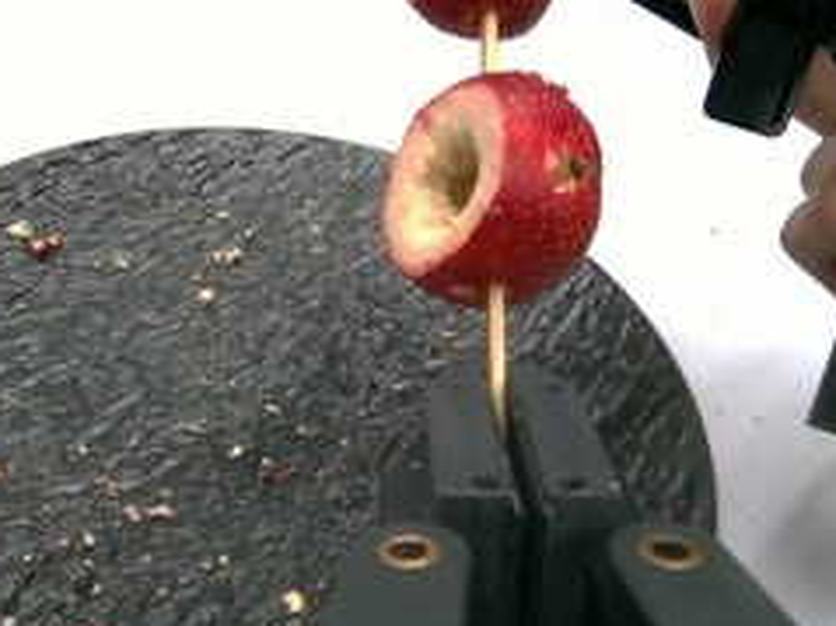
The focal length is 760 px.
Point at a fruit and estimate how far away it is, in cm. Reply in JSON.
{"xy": [491, 215], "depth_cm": 8.7}
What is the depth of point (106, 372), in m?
0.183
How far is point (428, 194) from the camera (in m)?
0.097
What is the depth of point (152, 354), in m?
0.190
